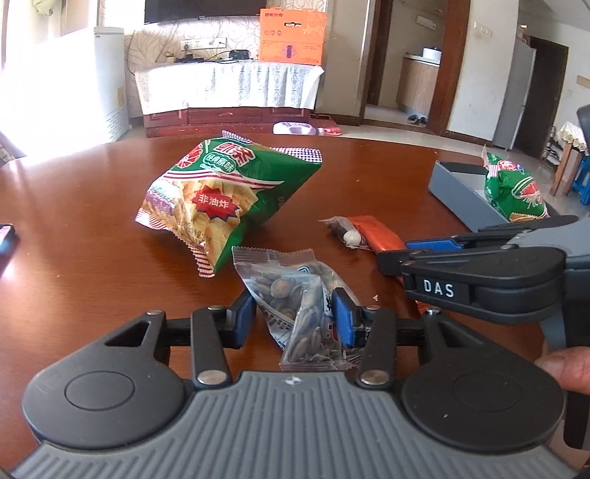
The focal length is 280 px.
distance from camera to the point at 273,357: 0.5 feet
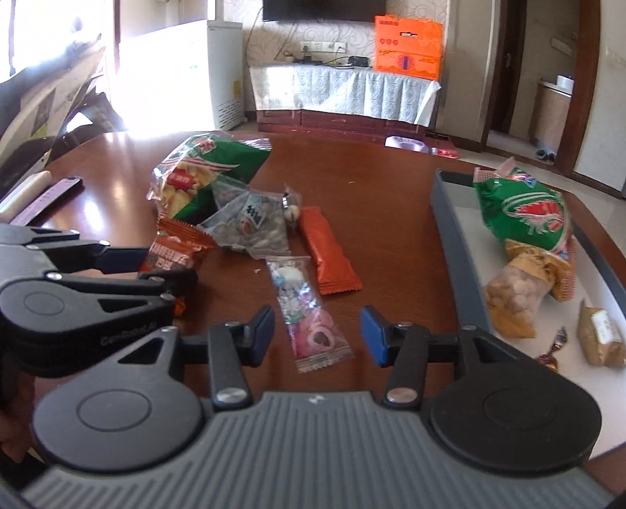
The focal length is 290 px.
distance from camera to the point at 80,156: 1.6 feet
